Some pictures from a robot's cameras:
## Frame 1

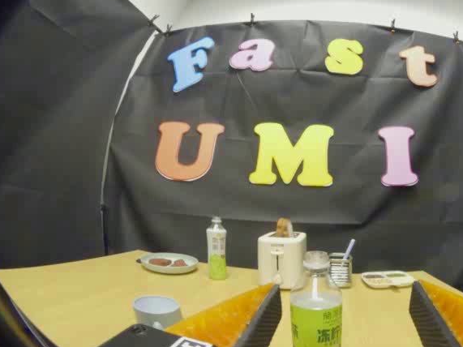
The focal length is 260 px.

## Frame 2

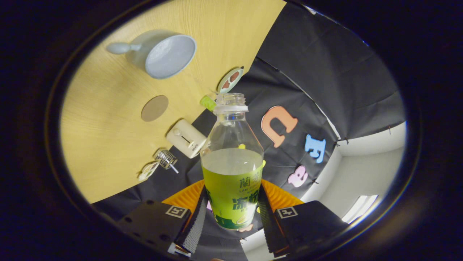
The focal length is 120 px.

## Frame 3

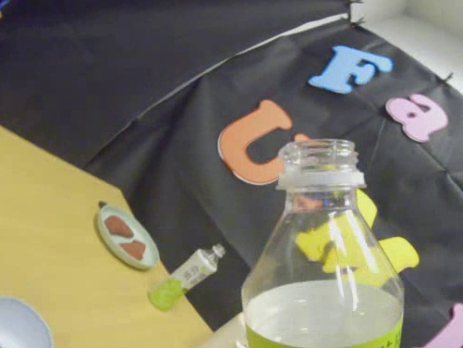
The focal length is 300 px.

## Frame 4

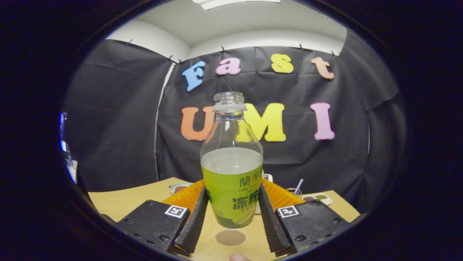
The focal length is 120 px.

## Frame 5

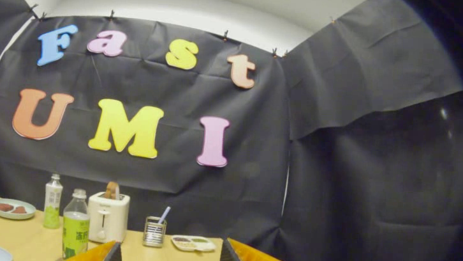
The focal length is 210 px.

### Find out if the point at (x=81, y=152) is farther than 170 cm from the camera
no

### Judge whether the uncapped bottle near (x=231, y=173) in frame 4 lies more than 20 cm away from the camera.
no

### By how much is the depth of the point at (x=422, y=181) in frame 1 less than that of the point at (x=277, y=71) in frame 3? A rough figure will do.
38 cm

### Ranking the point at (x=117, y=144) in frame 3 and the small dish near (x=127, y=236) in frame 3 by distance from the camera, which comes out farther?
the point at (x=117, y=144) in frame 3

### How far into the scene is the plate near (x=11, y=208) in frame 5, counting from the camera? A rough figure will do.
35 cm

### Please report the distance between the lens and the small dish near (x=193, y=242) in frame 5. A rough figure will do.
60 cm

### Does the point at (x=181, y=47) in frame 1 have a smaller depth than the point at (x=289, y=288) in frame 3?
no

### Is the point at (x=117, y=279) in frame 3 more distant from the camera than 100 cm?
no

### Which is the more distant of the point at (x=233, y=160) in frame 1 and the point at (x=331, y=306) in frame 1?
the point at (x=233, y=160) in frame 1

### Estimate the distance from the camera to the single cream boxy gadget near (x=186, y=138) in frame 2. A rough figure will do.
46 cm

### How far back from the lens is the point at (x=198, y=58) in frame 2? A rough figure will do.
31 cm

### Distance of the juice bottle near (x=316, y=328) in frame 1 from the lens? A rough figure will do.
20 cm

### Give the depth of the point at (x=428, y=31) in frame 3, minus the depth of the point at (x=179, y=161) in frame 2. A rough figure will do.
48 cm

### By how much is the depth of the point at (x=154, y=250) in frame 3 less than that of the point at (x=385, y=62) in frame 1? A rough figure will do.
12 cm

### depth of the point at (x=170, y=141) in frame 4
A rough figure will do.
84 cm

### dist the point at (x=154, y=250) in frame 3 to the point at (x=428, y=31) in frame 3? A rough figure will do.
170 cm

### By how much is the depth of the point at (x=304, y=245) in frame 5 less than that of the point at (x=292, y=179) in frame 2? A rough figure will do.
12 cm

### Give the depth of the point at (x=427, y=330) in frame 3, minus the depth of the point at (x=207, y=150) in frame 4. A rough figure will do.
46 cm

